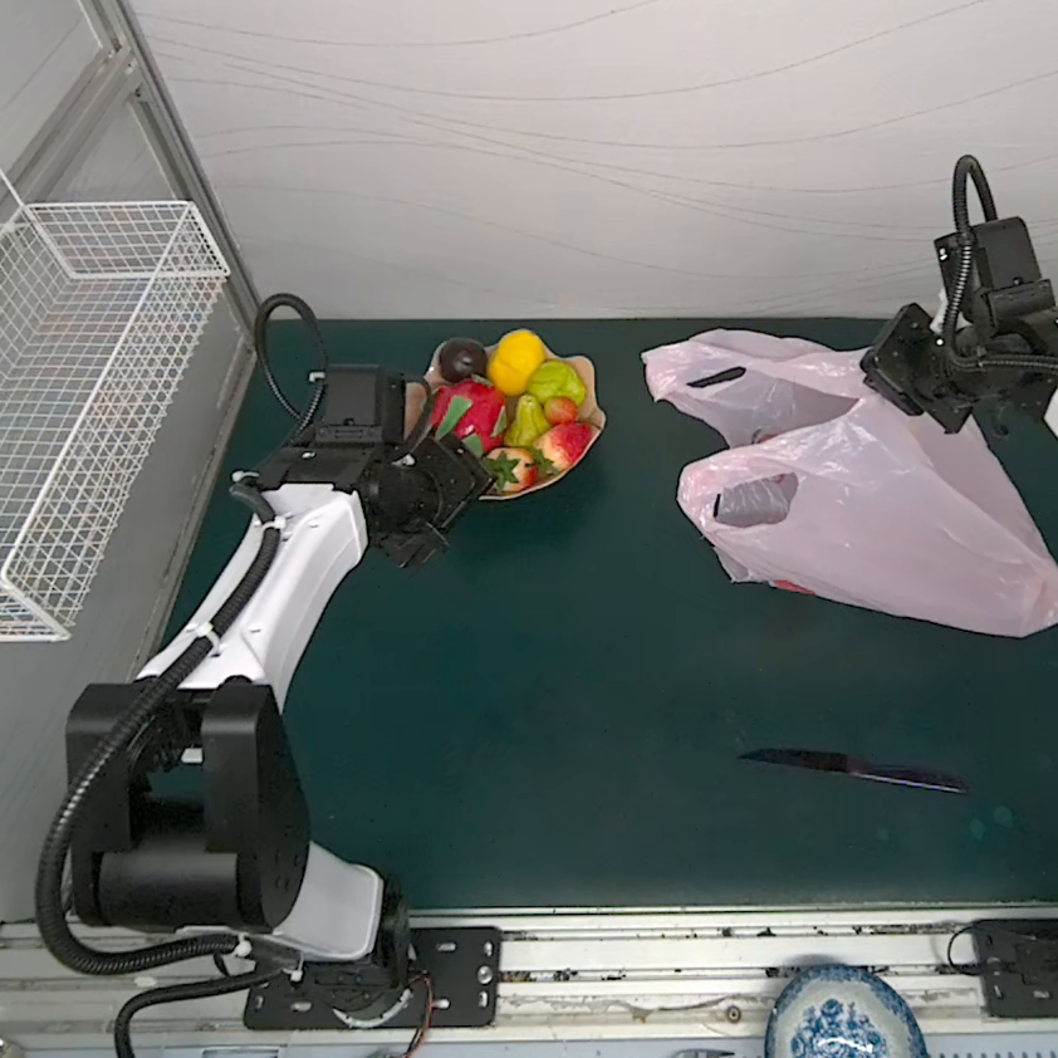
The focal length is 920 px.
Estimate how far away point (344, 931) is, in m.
0.61
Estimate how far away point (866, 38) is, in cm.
96.6
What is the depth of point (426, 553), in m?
0.81
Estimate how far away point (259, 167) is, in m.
1.07
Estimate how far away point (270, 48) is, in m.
0.97
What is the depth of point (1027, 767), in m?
0.87
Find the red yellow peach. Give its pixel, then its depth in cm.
(571, 437), 103.0 cm
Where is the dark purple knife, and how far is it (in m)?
(868, 769), 0.869 m
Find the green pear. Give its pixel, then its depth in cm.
(527, 429), 104.4 cm
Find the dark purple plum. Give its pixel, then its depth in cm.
(461, 359), 109.1 cm
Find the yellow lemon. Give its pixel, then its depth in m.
(518, 357), 1.096 m
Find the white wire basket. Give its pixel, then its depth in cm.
(69, 329), 78.9 cm
